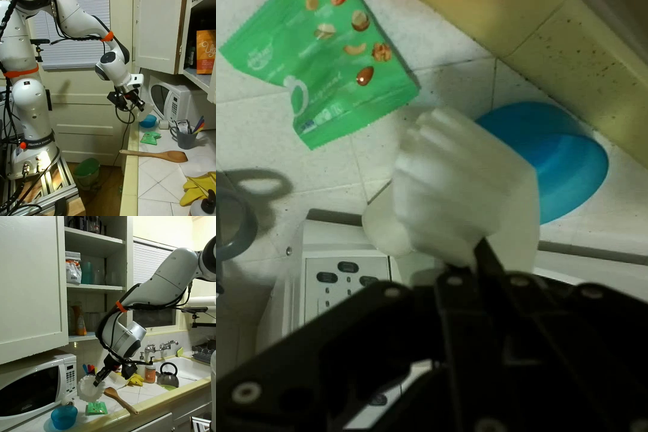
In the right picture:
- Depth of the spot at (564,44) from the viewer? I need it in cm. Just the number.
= 28.9
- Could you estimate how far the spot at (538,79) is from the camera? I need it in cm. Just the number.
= 31.0
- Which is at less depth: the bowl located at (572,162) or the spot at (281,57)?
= spot at (281,57)
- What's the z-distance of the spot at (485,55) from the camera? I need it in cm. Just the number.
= 29.0
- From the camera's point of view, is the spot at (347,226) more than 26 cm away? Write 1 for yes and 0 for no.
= 1
